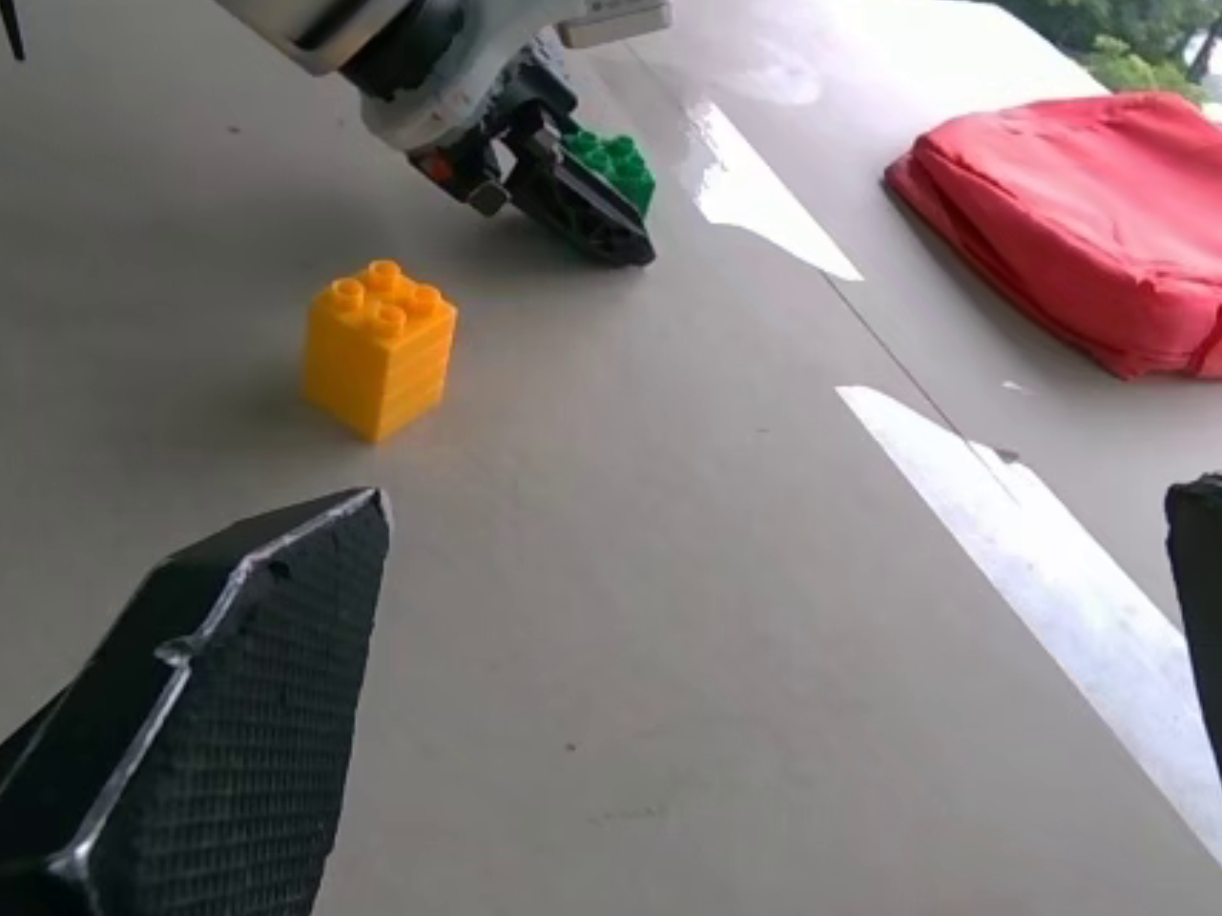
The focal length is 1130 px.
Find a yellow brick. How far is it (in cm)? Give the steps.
Location: (379, 330)
Edges: (333, 412), (422, 286)
Size in the image = √((422 − 333)² + (412 − 286)²) = 154 px
Actual size ≈ 4.8 cm
Depth = focal length × actual size ÷ size in the image = 1130 × 4.8 ÷ 154 = 35.2 cm
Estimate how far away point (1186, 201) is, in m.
0.622
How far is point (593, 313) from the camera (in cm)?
43.1
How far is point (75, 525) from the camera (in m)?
0.290
